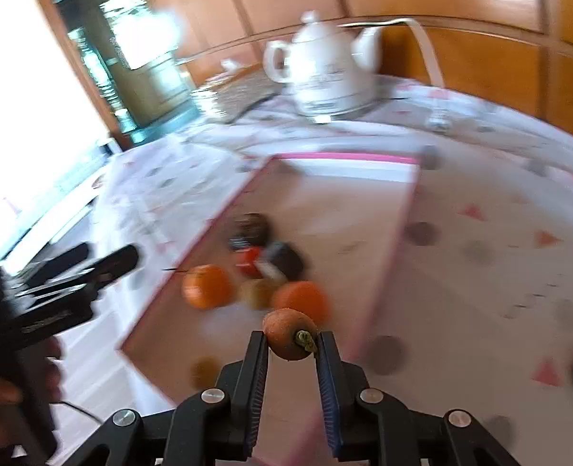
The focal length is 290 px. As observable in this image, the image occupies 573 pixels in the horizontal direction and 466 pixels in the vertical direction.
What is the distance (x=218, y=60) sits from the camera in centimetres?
98.9

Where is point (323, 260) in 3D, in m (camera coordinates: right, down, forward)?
(0.033, 0.025, 0.261)

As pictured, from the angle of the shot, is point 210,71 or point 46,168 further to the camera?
point 46,168

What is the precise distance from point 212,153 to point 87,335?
1.079m

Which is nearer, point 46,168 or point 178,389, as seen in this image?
point 178,389

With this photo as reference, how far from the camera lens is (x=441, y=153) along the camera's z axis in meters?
0.302

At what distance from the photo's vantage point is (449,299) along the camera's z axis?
0.656 feet

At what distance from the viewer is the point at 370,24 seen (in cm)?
43.9

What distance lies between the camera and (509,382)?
0.139m

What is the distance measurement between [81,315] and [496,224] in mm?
341

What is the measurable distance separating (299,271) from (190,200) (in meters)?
0.266

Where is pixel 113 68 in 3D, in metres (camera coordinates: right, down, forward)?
(-2.426, -2.385, 3.148)

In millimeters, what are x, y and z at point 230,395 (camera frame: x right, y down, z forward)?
(-16, 45, 71)

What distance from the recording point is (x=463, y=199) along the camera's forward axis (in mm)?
265

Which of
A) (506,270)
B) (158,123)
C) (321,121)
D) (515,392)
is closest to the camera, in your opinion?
(515,392)

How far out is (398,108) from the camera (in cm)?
44.7

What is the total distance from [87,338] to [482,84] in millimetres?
1536

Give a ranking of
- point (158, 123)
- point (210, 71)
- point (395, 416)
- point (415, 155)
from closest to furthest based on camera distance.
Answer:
point (395, 416)
point (415, 155)
point (210, 71)
point (158, 123)

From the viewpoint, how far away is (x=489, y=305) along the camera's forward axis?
0.185m

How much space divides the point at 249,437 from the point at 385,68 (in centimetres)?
60.2

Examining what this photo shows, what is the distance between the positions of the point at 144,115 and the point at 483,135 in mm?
4484

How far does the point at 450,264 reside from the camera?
22.1 cm

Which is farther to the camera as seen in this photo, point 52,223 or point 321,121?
point 52,223
